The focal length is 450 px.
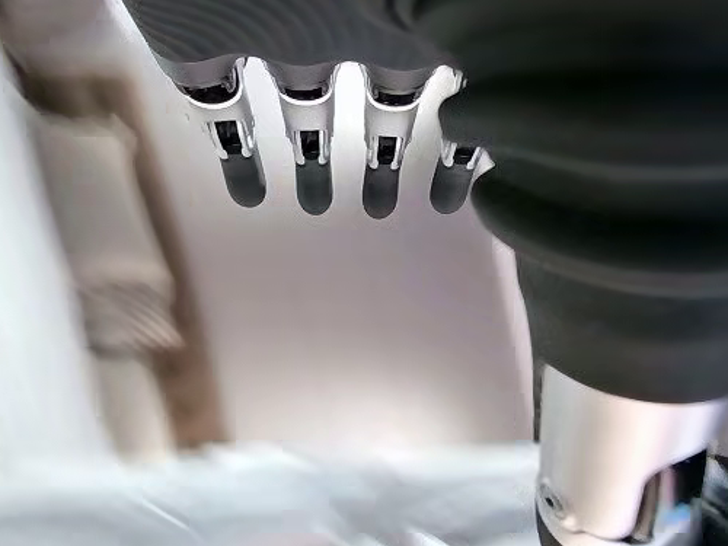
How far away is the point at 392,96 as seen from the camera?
136 millimetres

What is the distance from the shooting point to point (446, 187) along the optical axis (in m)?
0.153

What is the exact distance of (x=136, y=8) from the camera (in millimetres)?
76

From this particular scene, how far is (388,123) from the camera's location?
144 millimetres

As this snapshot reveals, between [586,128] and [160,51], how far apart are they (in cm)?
7.2

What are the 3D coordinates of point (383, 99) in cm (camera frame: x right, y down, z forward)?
(0.6, -5.0, 13.7)

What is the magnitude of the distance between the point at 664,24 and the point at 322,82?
0.103 meters

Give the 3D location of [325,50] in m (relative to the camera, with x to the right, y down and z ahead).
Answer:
(-0.006, -0.037, 0.079)

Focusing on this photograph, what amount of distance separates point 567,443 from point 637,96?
53 mm

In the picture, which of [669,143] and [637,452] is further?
[637,452]

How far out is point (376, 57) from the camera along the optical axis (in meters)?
0.081

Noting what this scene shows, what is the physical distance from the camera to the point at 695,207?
5.2 cm

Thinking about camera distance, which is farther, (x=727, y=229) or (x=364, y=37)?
(x=364, y=37)

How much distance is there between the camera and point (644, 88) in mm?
49

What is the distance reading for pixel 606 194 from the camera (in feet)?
0.186

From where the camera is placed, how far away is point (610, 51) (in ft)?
0.164

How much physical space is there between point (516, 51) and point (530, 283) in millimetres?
34

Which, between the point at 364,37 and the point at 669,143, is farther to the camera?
the point at 364,37

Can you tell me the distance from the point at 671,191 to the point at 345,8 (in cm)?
5.0

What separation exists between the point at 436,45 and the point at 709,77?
0.111ft

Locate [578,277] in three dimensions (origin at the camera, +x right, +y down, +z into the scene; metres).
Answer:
(0.029, 0.001, 0.063)
